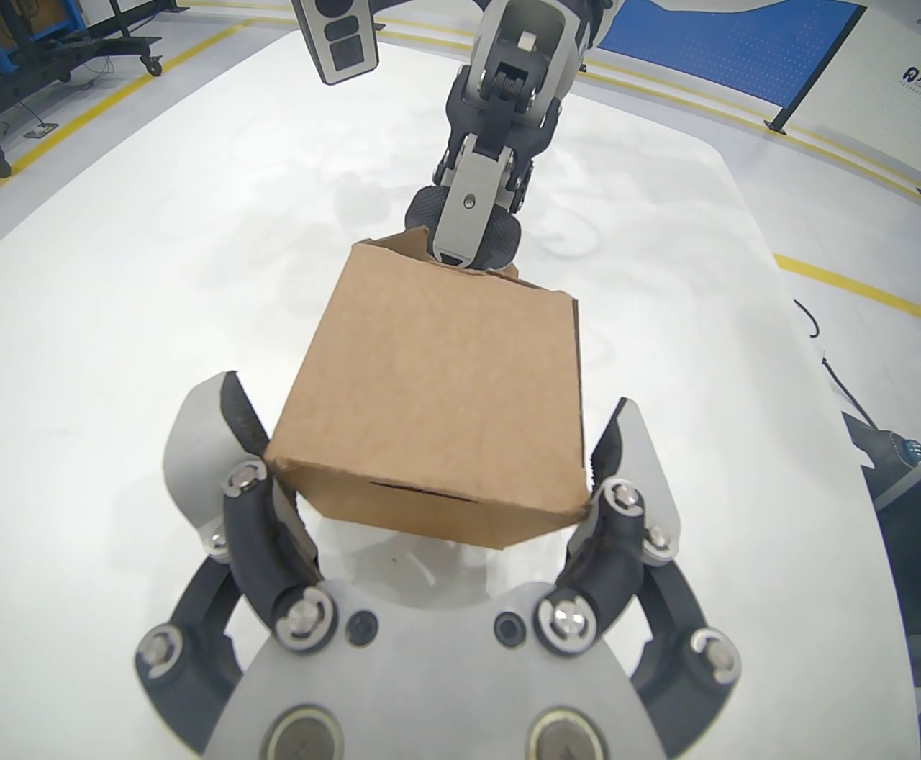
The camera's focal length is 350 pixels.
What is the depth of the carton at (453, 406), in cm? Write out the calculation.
True size ≈ 8.2 cm
Opposite edges: (309, 345), (583, 462)
Apparent size = √((583 − 309)² + (462 − 345)²) = 298 px
Depth = focal length × true size / apparent size = 350 × 8.2 / 298 = 9.6 cm
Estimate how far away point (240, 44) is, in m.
1.900
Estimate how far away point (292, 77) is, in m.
0.352
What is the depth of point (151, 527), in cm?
13.5
